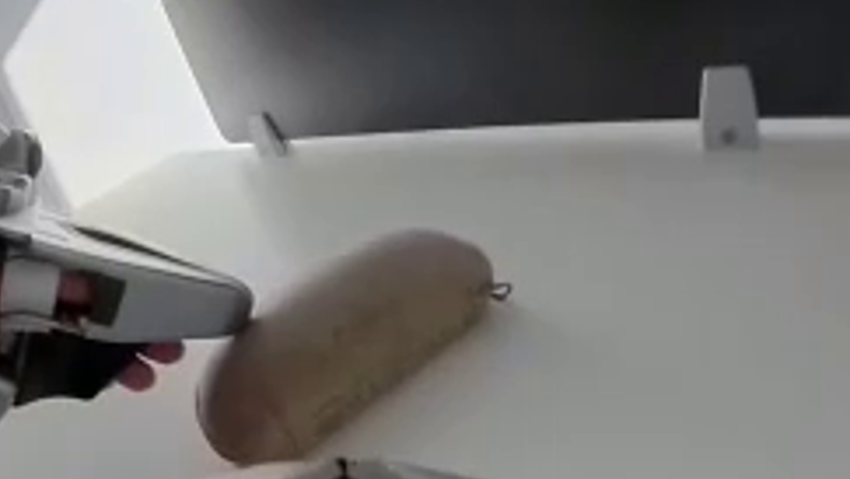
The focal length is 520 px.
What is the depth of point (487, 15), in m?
0.409
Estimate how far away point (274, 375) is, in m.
0.226
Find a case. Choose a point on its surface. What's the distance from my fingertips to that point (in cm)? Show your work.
Where the fingertips would meet: pixel (320, 444), depth ~ 10.7 cm
Case: pixel (348, 333), depth ~ 23.8 cm
Ahead = object depth - fingertip depth = 23.8 - 10.7 = 13.1 cm
Right of the fingertips ~ 0.5 cm
Down from the fingertips ~ 1.0 cm
Distance = sqrt(ahead**2 + right**2 + down**2) = sqrt(13.1**2 + 0.5**2 + 1.0**2) = 13.1 cm
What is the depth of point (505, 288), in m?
0.295
